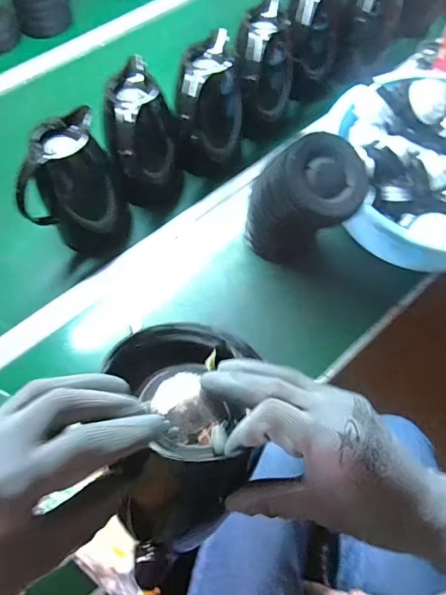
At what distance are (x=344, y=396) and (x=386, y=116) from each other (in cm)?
57.0

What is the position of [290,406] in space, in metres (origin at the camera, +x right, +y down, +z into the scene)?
(0.041, 0.067, 0.259)

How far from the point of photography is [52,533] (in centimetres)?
22.4

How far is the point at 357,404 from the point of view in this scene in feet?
0.88

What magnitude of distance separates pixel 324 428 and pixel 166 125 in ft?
1.92

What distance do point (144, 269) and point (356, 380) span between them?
2.827ft

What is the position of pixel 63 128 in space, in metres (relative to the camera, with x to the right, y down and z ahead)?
(-0.220, -0.233, 0.584)

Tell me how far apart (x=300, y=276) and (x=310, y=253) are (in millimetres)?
39

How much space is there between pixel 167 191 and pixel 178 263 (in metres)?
0.15

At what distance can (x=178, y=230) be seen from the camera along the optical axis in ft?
2.46

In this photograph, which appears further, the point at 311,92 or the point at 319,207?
the point at 311,92

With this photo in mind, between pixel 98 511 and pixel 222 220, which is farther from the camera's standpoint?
pixel 222 220

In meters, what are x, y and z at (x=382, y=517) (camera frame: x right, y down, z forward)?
(0.093, 0.129, 0.248)

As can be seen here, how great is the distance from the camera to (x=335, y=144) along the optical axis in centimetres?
54.5

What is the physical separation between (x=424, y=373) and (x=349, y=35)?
35.86 inches

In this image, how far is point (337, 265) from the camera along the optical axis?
2.264 ft

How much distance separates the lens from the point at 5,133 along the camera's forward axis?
2.676 feet

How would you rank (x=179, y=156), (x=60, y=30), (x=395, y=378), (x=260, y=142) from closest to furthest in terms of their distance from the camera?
(x=179, y=156) < (x=260, y=142) < (x=60, y=30) < (x=395, y=378)

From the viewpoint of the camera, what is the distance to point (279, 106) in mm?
814

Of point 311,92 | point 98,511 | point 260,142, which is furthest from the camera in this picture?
point 311,92

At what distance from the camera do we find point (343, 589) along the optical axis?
47.7 cm

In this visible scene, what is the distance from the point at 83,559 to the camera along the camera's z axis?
0.47 meters

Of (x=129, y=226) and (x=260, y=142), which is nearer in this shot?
(x=129, y=226)
